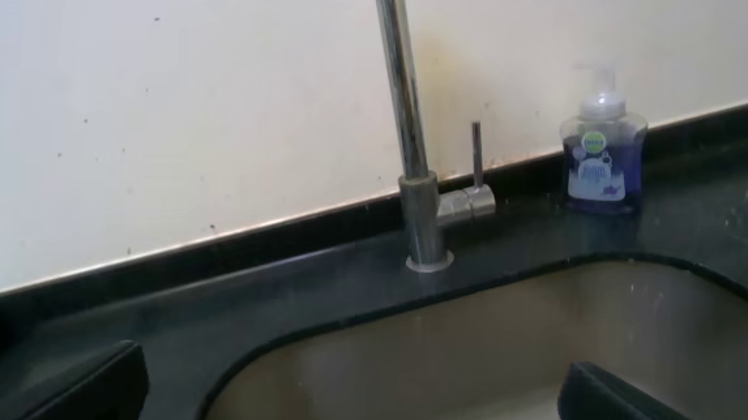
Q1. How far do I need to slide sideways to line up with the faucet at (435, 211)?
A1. right by 7 cm

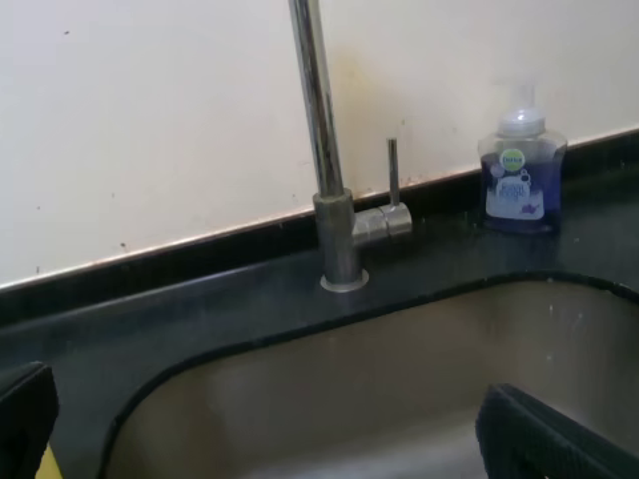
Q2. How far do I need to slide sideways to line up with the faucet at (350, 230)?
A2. right by 8 cm

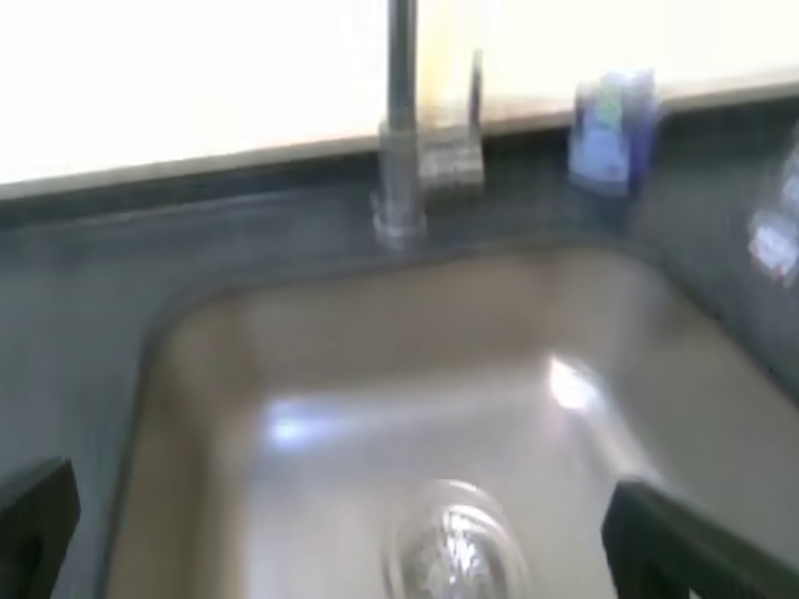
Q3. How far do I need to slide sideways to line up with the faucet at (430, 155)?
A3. right by 7 cm

